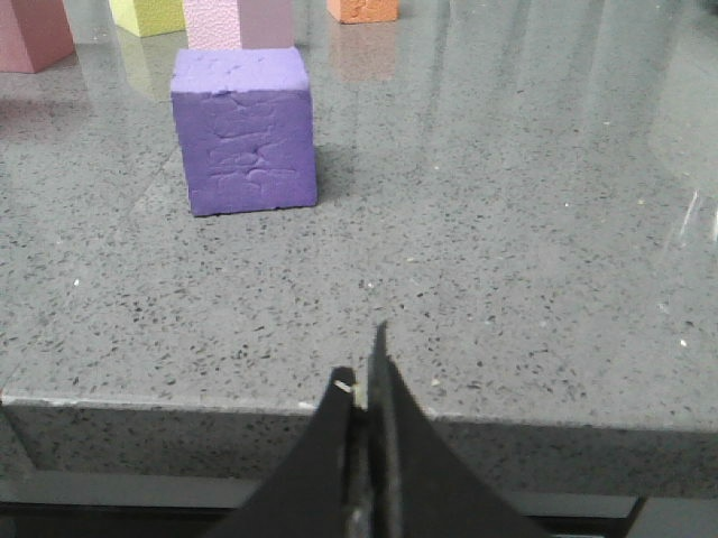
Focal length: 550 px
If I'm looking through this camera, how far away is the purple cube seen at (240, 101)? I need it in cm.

23.4

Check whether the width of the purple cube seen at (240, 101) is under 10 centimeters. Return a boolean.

true

